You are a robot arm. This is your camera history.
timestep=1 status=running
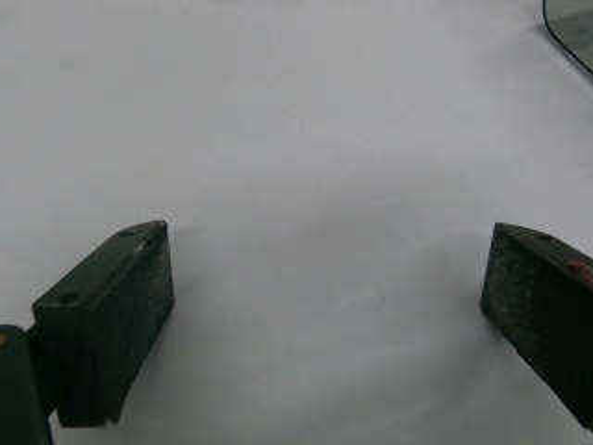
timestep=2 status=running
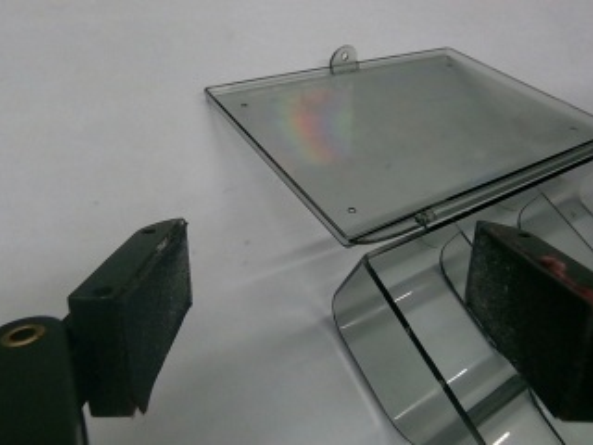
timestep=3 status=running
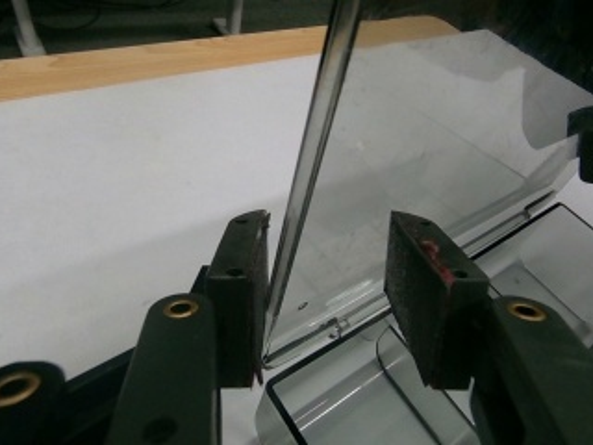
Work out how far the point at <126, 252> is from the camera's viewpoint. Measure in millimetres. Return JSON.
{"value_mm": 185}

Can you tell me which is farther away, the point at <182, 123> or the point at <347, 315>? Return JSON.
{"value": "point at <182, 123>"}

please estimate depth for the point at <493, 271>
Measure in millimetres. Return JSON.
{"value_mm": 226}

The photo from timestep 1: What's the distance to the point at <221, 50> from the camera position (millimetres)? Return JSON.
{"value_mm": 149}

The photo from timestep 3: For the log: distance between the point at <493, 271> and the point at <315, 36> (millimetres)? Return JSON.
{"value_mm": 303}

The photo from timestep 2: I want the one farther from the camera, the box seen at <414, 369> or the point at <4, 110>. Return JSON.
{"value": "point at <4, 110>"}

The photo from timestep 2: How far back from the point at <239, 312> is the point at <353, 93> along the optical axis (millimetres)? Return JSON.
{"value_mm": 84}

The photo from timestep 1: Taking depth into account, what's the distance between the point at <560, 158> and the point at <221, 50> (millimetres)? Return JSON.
{"value_mm": 121}

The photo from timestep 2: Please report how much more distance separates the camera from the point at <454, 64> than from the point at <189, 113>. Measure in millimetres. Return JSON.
{"value_mm": 85}

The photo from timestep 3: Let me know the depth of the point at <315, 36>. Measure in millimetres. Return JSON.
{"value_mm": 415}

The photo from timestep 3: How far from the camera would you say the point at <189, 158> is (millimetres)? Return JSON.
{"value_mm": 234}

